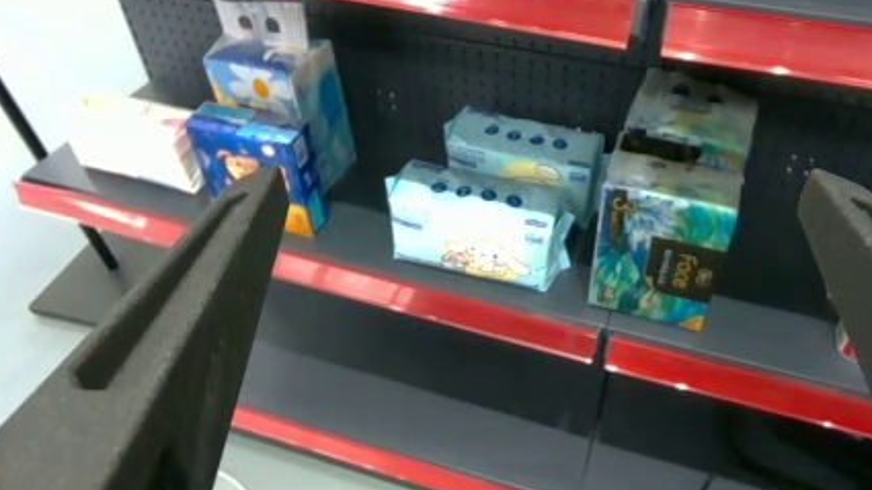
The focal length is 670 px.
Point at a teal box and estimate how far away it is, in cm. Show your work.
Pixel: (669, 210)
Endpoints: (600, 214), (724, 250)
Apparent size = sqrt((724 - 600)^2 + (250 - 214)^2) = 129 px
Physical size: about 12.8 cm
Distance = focal length * physical size / apparent size = 670 * 12.8 / 129 = 66.5 cm
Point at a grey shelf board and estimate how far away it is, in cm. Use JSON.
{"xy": [774, 341], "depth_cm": 75.6}
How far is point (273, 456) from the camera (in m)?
1.134
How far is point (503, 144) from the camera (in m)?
0.847
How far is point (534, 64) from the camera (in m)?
0.854
